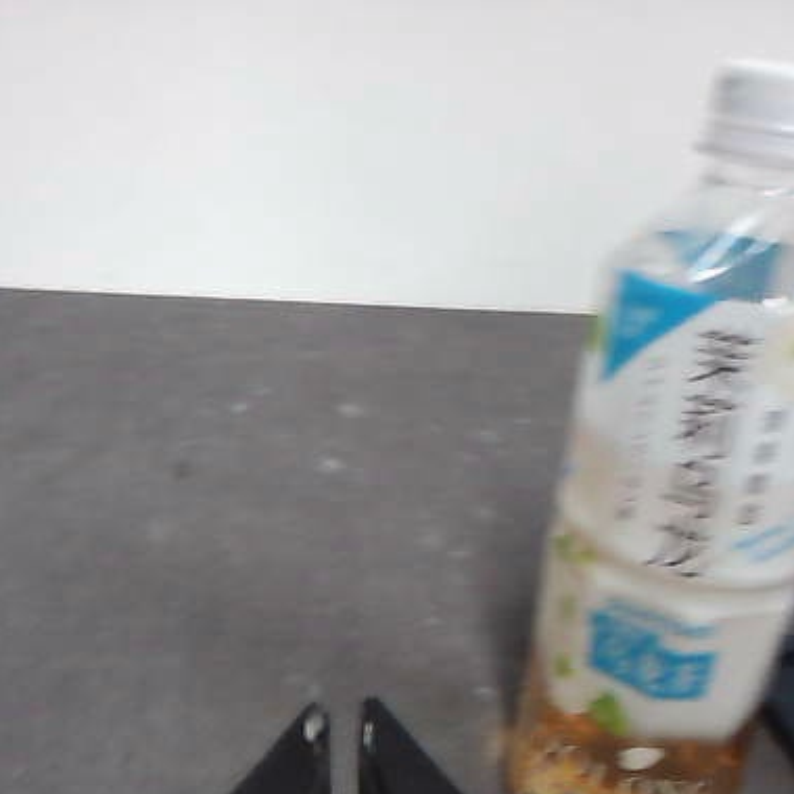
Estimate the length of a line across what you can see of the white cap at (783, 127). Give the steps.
True size ≈ 1.9 cm
Opposite edges: (780, 163), (790, 66)
Size in pixels = √((790 − 780)² + (163 − 66)²) = 98 px
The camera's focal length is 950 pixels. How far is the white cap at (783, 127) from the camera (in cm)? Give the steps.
Depth = focal length × true size ÷ size in pixels = 950 × 1.9 ÷ 98 = 18.4 cm
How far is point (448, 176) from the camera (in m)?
0.687
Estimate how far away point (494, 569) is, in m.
0.422
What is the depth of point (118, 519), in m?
0.435
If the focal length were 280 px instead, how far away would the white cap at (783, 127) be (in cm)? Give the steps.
Depth = focal length × true size ÷ size in pixels = 280 × 1.9 ÷ 98 = 5.4 cm
